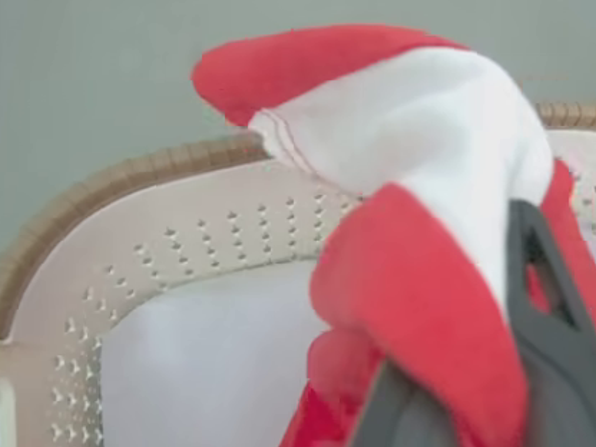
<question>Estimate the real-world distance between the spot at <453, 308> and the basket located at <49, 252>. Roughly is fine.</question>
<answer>Close to 22 centimetres.</answer>
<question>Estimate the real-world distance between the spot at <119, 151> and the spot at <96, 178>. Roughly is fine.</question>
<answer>Close to 17 centimetres.</answer>
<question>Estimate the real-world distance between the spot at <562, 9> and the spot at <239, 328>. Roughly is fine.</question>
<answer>Close to 32 centimetres.</answer>
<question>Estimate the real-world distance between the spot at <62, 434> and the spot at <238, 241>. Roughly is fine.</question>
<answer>Close to 10 centimetres.</answer>
